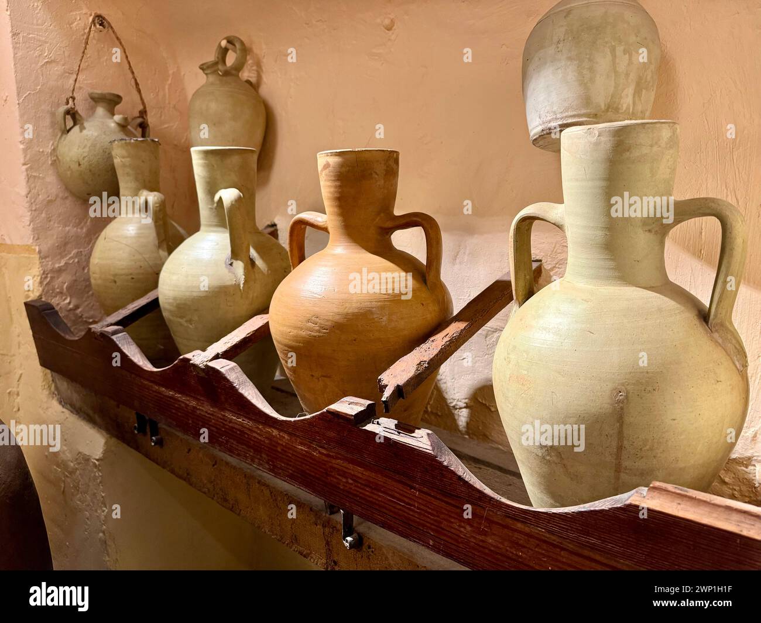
- The jug rim near (x=221, y=148) or the clay jug near (x=621, y=331), farther from camera?
- the jug rim
- The jug handle near (x=723, y=270) or the rope hanger near (x=105, y=27), farther from camera?
- the rope hanger
- The jug neck near (x=619, y=200) or point (x=378, y=357), farther from camera?
- point (x=378, y=357)
- Can you tell how far point (x=40, y=73) is from the camera?
- 1.6m
- Is point (x=68, y=165) in excess of 2.7m from the lens? (Y/N)
- N
